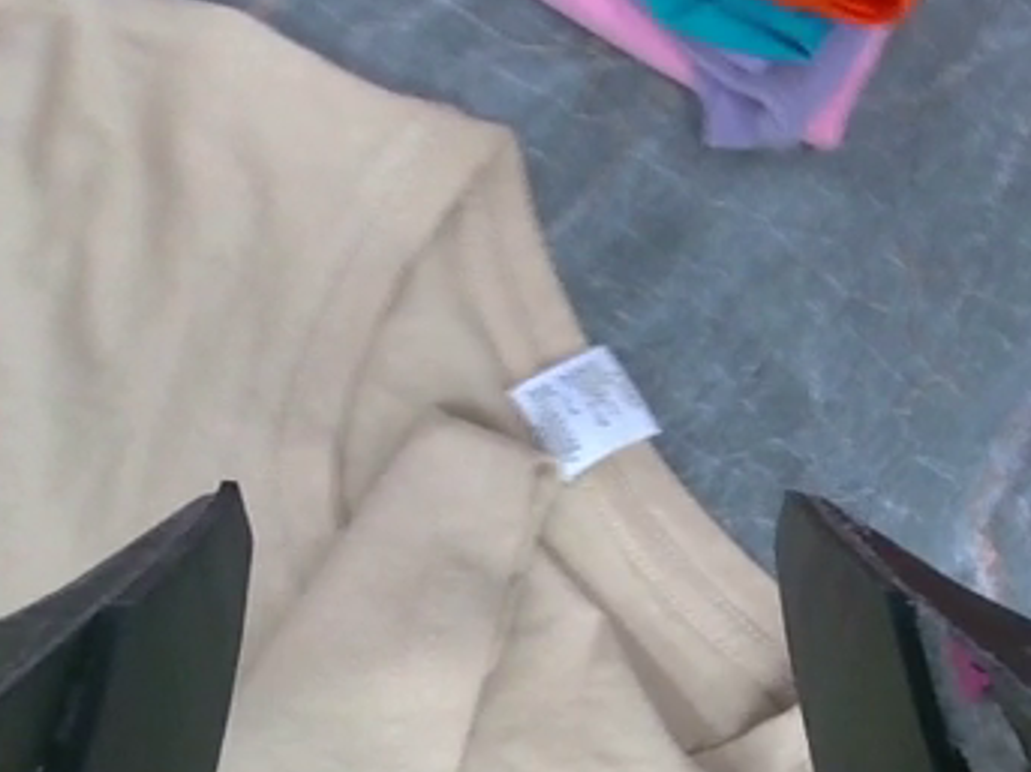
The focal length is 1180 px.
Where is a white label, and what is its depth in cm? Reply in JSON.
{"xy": [584, 410], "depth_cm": 31.8}
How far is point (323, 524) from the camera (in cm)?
32.3
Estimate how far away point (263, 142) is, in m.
0.336
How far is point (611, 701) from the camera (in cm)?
31.4
